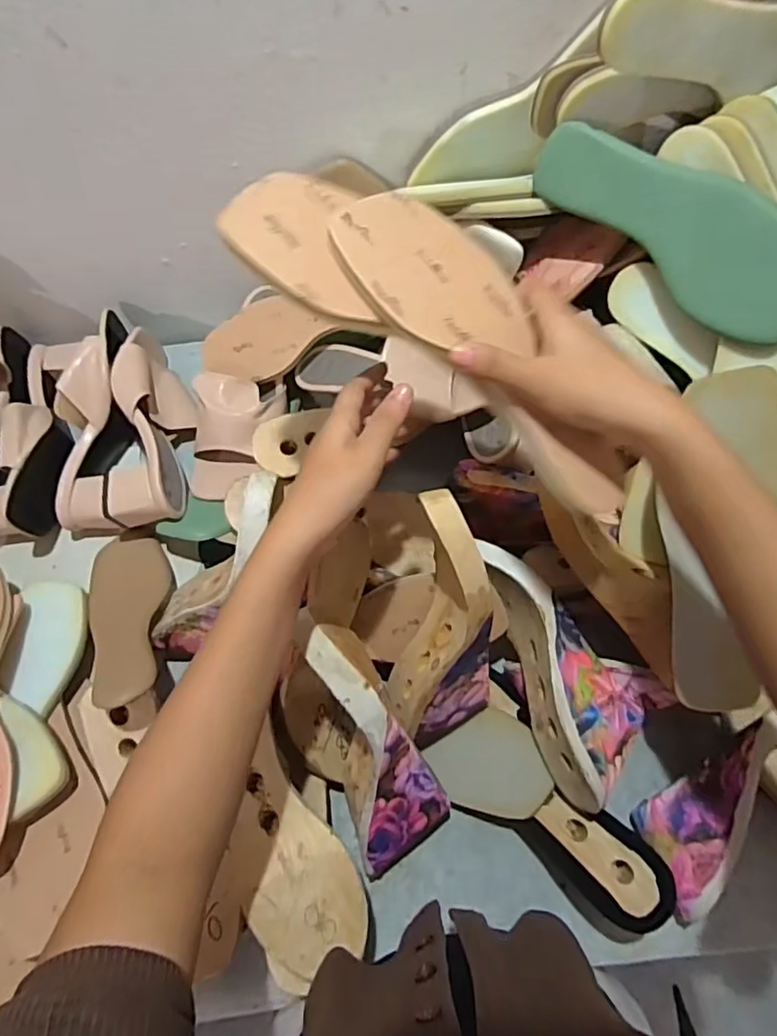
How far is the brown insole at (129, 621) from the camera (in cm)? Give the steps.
Edge pixels: (126, 539), (126, 706)
Actual span ≈ 15.5 cm
Span in the image = 706 - 539 = 167 px
Focal length ≈ 600 px
Depth = focal length * actual span / span in the image = 600 * 15.5 / 167 = 55.7 cm
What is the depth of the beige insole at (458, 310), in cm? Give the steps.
Edge pixels: (344, 208), (623, 499)
Actual span ≈ 24.6 cm
Span in the image = sqrt((623 - 344)^2 + (499 - 208)^2) = 403 px
Depth = focal length * actual span / span in the image = 600 * 24.6 / 403 = 36.6 cm
